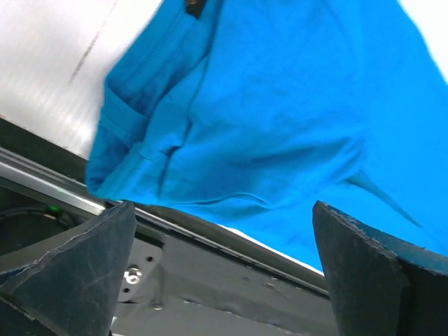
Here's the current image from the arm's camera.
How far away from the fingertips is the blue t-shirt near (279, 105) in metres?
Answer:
0.131
